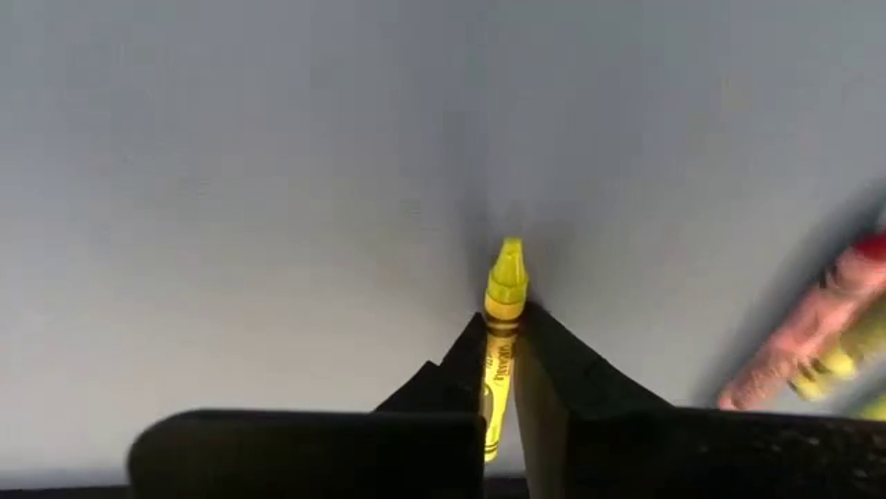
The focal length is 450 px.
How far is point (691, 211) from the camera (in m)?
0.08
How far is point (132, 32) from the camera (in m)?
0.06
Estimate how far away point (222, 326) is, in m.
0.11
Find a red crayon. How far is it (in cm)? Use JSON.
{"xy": [850, 284], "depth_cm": 9.4}
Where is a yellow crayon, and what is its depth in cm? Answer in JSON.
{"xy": [508, 279], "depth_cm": 9.3}
